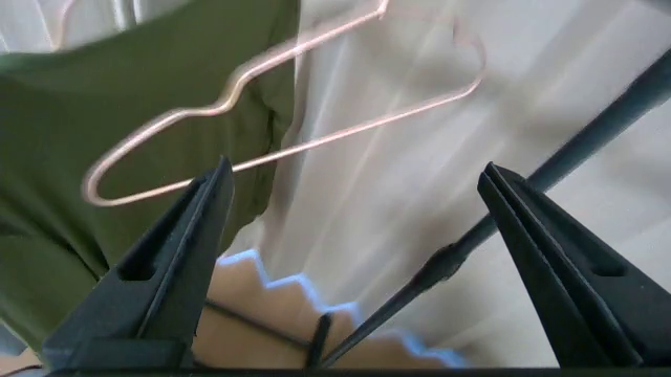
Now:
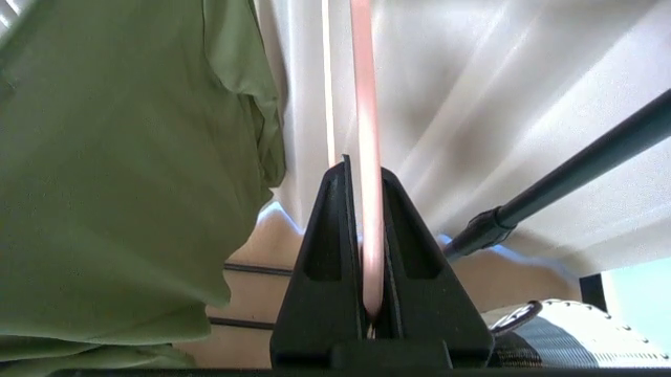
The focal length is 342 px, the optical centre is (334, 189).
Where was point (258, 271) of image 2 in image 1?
[214, 307]
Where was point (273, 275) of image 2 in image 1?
[226, 316]
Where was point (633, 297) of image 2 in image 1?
out of view
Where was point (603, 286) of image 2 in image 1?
out of view
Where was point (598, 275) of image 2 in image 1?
out of view
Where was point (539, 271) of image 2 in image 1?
out of view
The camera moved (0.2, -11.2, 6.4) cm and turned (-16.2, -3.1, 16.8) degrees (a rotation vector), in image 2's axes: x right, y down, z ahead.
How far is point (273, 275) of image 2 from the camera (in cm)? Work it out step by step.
Same point in image 1: (226, 316)
Lens distortion: small
Without the rotation = (226, 316) rotated by (16.2, 3.1, -16.8) degrees = (277, 235)
Shift in y = 235 - 275 = -40 px
Pixels from centre = 235 - 189 = 46 px
Depth = (focal length · move down - pixels from centre · move ahead) / shift = (342 · (-11.2) - 46 · 6.4) / (-40) = (-3830.4 - 294.4) / (-40) = -4124.8 / (-40) = 103.1 cm
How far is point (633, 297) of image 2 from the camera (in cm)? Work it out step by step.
Same point in image 1: out of view, so can't triangulate
Depth ≈ 93.0 cm
